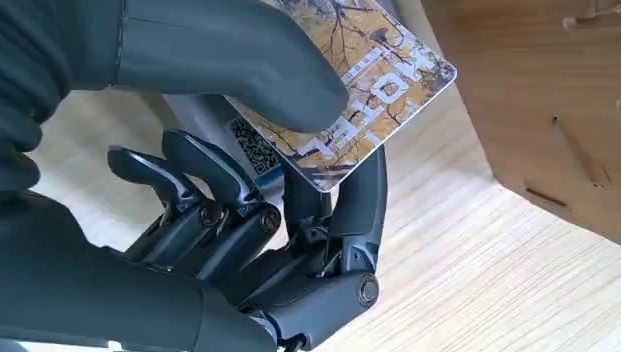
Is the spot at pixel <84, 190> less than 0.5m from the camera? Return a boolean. true
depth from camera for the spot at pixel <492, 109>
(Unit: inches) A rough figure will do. about 7in
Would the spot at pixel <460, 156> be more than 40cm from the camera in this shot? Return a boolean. false
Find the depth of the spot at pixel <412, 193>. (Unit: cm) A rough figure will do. about 21cm
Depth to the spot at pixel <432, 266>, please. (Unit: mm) about 222mm
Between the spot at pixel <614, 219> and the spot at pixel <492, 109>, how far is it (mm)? about 63mm
